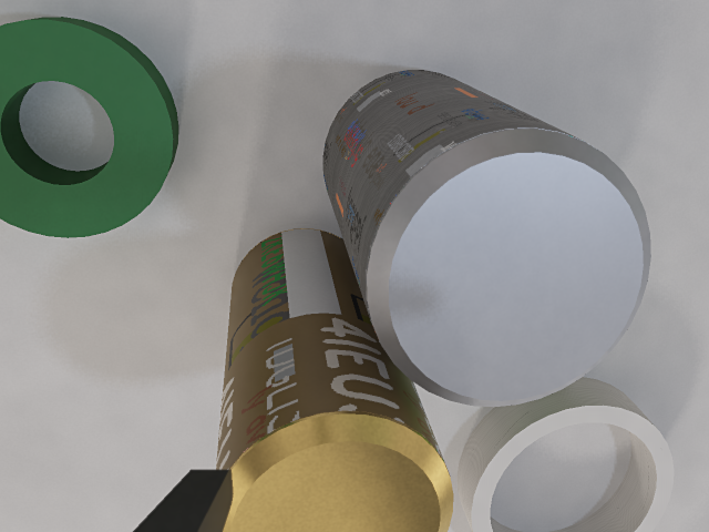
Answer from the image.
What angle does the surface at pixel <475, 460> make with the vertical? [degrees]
0 deg
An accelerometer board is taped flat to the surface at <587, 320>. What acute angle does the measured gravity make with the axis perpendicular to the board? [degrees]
0 deg
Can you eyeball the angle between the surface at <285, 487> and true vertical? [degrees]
90 deg
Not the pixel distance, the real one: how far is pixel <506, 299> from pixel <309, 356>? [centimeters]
5.0 cm
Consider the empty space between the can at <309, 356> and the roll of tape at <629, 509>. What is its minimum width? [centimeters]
7.2 cm
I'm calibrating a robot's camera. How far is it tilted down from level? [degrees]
68 deg
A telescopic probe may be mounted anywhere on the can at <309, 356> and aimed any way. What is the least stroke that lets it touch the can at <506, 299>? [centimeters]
0.5 cm
